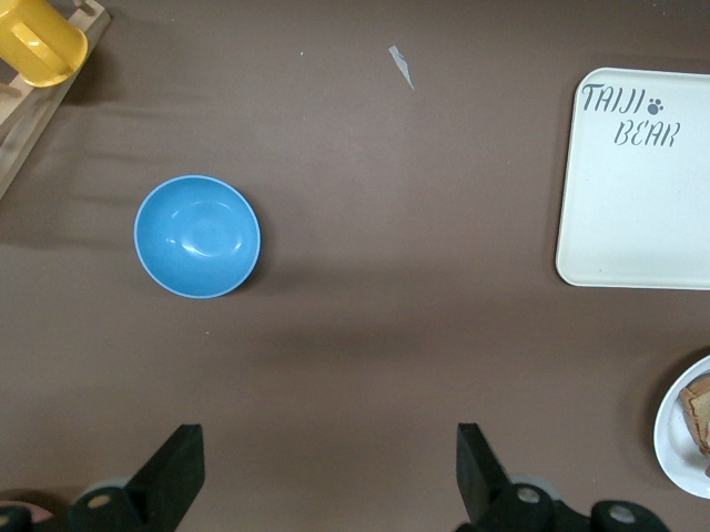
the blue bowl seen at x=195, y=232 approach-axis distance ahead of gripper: 35 centimeters
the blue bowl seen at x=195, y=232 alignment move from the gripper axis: left: 18 centimeters, then up: 8 centimeters
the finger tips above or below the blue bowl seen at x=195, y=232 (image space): below
